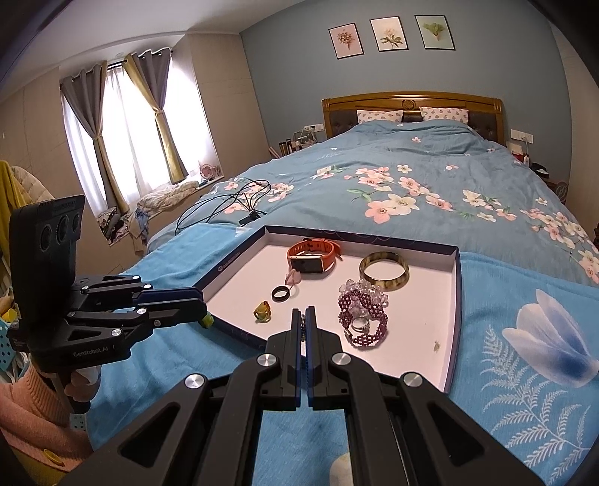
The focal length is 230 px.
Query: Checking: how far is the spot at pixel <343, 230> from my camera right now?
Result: The image puts the spot at pixel <343, 230> at a depth of 0.506 m.
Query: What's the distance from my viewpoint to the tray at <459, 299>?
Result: The tray at <459, 299> has a depth from the camera of 0.178 m.
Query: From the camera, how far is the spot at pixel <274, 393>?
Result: In camera coordinates, the spot at pixel <274, 393> has a depth of 0.067 m.
